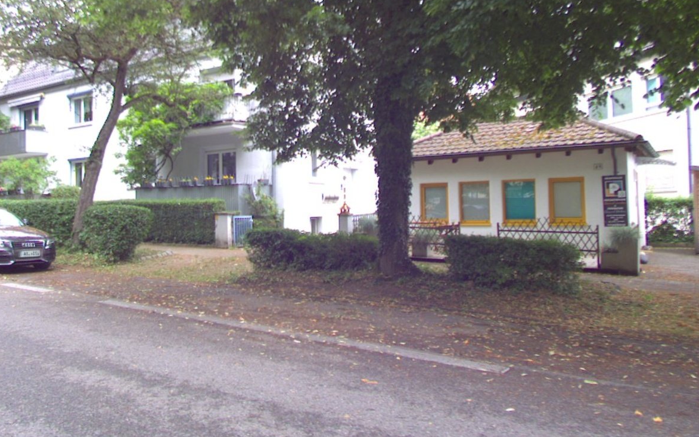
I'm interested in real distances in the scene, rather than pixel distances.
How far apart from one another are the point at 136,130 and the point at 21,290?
1089 centimetres

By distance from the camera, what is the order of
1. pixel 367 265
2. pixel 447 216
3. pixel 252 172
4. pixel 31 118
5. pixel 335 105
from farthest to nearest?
pixel 31 118 > pixel 252 172 > pixel 447 216 > pixel 335 105 > pixel 367 265

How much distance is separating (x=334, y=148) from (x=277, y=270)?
2.48m

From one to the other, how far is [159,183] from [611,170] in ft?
45.0

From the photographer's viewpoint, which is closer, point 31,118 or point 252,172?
point 252,172

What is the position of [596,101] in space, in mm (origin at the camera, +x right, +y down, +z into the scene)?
(4522, -2138, 11724)

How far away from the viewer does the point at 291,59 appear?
1051 centimetres

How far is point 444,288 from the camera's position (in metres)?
9.34

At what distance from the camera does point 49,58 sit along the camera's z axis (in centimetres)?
1438

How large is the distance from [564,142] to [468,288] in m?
7.87

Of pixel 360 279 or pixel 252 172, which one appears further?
pixel 252 172

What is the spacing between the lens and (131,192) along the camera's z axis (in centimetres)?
2169

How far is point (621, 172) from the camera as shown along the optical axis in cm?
1525

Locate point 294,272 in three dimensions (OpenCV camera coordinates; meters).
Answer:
(-1.04, 0.97, 10.95)

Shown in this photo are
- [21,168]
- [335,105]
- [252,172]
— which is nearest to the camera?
[335,105]

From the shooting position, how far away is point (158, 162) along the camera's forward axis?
22.7 metres

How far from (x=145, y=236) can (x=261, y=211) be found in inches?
225

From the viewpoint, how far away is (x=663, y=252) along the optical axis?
680 inches

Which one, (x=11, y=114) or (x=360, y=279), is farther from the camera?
(x=11, y=114)

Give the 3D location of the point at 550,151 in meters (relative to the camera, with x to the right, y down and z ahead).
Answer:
(4.94, -1.66, 15.69)

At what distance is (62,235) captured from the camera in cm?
1436

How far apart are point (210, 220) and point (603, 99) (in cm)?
1156

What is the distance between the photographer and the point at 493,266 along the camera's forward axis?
931cm
